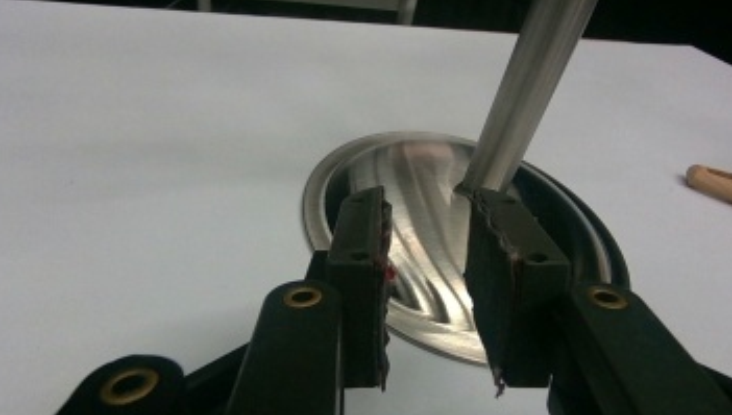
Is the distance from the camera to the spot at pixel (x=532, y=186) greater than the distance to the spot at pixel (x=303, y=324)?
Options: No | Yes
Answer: Yes
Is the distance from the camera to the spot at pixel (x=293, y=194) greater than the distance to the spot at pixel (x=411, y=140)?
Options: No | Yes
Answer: No
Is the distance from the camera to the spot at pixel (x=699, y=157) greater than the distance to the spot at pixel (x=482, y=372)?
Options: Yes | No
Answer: Yes
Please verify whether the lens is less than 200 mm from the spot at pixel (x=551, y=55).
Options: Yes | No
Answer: Yes
